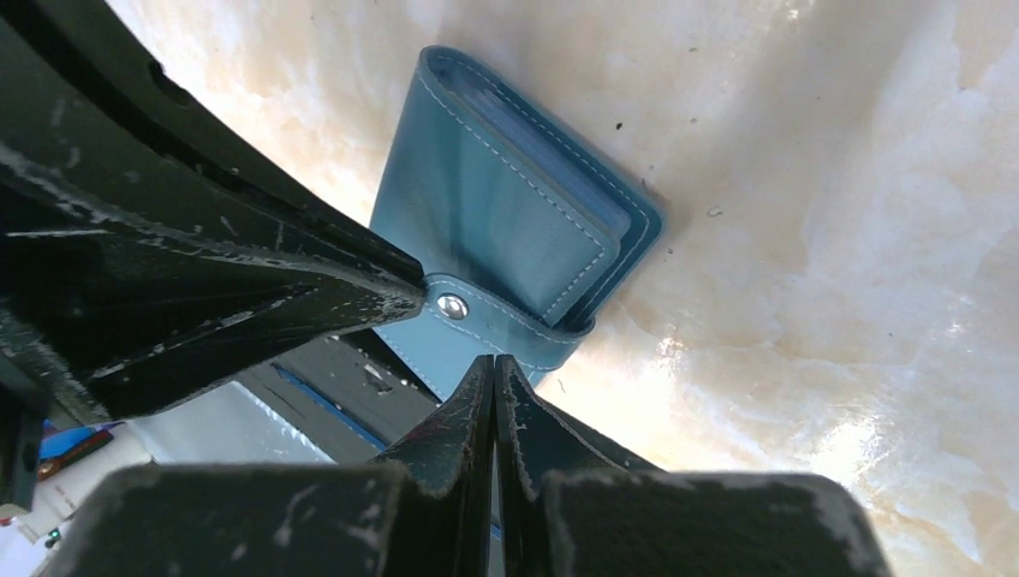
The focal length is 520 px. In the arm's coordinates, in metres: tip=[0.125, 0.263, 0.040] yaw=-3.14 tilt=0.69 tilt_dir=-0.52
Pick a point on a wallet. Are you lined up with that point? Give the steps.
Wallet: pixel (529, 227)
Where the gripper would land if lowered straight down: (551, 315)
Gap right in the image: about 0.005 m (as if seen from straight overhead; perspective puts the point's pixel left of the landing spot)
Gap up in the image: about 0.041 m
Image right, in the arm's axes = (cos(yaw), sin(yaw)) = (cos(-3.14), sin(-3.14)) = (-1.000, -0.002)
Image up, in the arm's axes = (-sin(yaw), cos(yaw)) = (0.002, -1.000)
Move = gap right * image right + gap up * image up = 0.005 * (-1.000, -0.002) + 0.041 * (0.002, -1.000) = (-0.005, -0.041) m
Target = tip + move = (0.125, 0.263) + (-0.005, -0.041) = (0.120, 0.222) m
Distance to move = sqrt((-0.005)^2 + (-0.041)^2) = 0.041 m
Lined up (within 0.02 m)? 0.041 >= 0.02, so no
